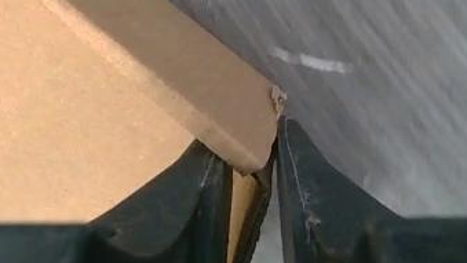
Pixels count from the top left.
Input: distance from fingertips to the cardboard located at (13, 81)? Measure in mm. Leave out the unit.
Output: 82
